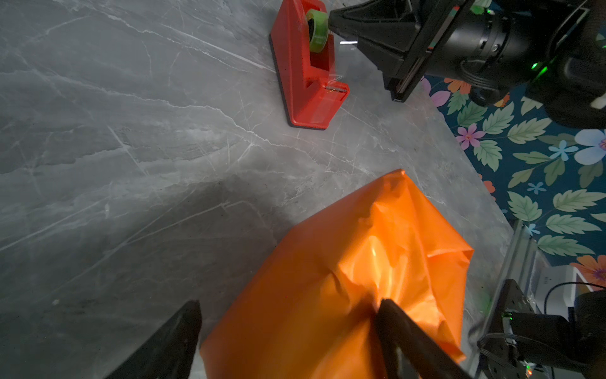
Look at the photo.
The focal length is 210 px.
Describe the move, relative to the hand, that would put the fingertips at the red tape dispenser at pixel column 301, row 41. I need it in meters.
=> About 0.010 metres right, 0.120 metres up and 0.225 metres forward.
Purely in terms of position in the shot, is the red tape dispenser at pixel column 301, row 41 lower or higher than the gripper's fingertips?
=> The red tape dispenser at pixel column 301, row 41 is higher in the shot.
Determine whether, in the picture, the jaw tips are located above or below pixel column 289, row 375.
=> The jaw tips appear above pixel column 289, row 375 in the picture.
